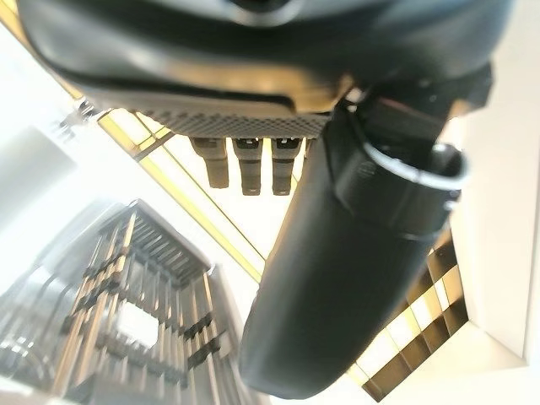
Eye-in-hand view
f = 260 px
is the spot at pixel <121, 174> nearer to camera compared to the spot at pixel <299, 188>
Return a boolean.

False

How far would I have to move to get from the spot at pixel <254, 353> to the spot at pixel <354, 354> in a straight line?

About 32 mm

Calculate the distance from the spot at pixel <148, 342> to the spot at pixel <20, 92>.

About 435 mm

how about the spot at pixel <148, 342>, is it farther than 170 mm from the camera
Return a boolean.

True

